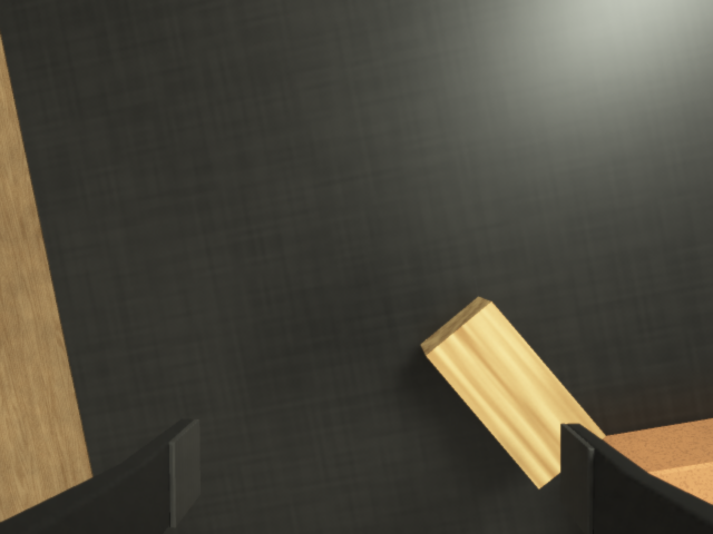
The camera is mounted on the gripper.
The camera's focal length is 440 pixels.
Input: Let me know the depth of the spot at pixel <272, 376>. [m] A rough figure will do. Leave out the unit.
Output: 0.16
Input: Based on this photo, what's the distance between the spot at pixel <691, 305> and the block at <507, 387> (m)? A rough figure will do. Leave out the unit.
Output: 0.07
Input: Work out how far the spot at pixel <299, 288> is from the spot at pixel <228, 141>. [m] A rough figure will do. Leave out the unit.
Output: 0.06
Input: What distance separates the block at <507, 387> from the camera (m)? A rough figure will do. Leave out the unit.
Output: 0.14
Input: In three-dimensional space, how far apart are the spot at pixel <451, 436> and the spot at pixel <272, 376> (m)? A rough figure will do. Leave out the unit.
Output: 0.07
